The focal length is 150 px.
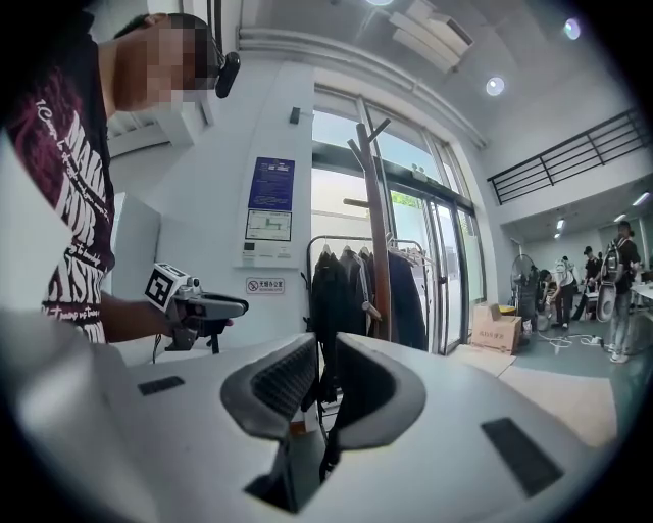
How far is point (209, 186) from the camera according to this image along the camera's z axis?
0.897 metres

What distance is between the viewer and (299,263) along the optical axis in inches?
39.61

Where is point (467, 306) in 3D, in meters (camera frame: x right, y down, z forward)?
(2.326, 0.772, 1.953)

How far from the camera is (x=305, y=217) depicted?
3.485 ft

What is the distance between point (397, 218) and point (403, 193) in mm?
443

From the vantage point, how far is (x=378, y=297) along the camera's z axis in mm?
339

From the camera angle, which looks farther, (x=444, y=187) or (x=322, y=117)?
(x=444, y=187)

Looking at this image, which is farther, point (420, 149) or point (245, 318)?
point (420, 149)

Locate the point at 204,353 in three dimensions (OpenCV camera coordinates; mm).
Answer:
(-732, 563, 695)

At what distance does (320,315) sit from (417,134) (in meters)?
4.095

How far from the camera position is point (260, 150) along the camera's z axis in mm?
1026

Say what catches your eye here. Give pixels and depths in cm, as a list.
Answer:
- pole [378,236]: 35.7 cm

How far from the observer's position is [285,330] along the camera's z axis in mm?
937

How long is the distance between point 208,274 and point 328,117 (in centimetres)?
245.2

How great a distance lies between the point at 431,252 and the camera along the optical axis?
1.868 m

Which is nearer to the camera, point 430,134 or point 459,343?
point 459,343

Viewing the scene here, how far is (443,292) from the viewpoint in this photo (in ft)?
5.949

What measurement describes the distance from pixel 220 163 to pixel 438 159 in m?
3.651
